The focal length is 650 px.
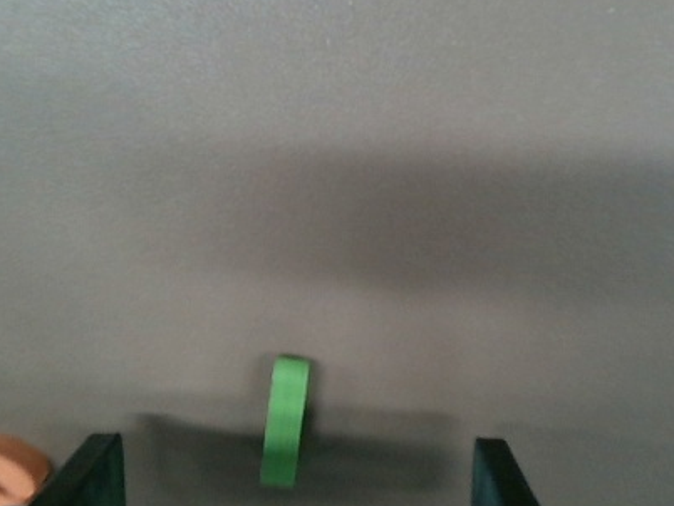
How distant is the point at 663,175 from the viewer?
5.61 inches

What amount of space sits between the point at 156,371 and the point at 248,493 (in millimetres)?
39

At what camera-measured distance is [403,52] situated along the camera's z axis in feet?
0.46

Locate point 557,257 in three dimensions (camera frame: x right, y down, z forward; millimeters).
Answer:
(51, 1, 149)

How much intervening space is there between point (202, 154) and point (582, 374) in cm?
10.3

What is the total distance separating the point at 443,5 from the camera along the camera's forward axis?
0.447 ft

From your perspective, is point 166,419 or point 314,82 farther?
point 166,419

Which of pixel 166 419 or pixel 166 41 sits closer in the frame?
pixel 166 41

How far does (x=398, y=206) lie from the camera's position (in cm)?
14.8

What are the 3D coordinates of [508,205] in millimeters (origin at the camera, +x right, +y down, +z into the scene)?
(39, -11, 146)

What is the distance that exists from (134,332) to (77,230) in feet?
0.09

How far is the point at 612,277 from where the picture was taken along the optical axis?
0.15 meters

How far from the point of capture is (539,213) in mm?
146

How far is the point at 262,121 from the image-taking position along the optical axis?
0.474 ft

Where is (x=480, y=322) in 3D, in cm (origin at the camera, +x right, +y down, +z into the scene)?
(3.4, 1.6, 15.3)

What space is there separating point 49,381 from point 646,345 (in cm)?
14.5

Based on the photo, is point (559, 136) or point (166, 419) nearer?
point (559, 136)

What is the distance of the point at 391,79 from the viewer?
14.1 centimetres

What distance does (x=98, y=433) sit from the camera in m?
0.15

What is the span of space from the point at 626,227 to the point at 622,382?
0.125ft
